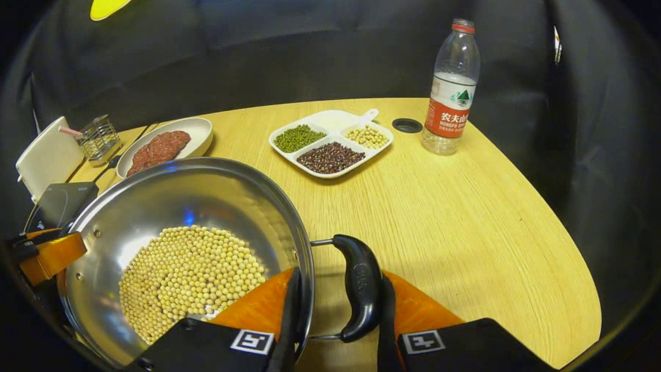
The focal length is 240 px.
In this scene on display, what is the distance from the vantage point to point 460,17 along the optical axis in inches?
14.42

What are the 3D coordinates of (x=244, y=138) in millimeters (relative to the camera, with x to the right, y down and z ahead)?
(-160, -97, 405)

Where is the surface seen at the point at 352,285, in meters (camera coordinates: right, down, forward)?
(0.012, 0.062, 0.118)

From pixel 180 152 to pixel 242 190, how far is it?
10.71 inches

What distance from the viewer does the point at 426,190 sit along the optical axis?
10.91 inches

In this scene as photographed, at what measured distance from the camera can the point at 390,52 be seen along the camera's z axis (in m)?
0.45

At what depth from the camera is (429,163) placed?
31.7 centimetres

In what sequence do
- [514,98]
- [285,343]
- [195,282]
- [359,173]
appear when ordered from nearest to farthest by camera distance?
1. [285,343]
2. [195,282]
3. [359,173]
4. [514,98]

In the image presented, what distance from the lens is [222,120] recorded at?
1.588 feet

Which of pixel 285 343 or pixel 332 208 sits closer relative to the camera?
pixel 285 343

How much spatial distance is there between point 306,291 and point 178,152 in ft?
1.28

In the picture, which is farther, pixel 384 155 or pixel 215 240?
pixel 384 155

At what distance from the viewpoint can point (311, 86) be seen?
511mm

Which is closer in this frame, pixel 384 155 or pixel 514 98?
pixel 384 155

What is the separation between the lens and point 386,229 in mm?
237

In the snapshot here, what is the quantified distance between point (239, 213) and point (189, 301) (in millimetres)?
111

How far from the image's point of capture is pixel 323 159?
316 mm

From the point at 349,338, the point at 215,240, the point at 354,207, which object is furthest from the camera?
the point at 354,207

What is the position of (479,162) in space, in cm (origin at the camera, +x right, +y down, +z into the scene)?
(22.9, -3.7, 31.0)

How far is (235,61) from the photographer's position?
45.2cm

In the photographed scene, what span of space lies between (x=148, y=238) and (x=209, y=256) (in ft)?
0.31

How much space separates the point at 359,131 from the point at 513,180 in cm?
26.0

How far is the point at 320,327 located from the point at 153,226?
0.22 metres
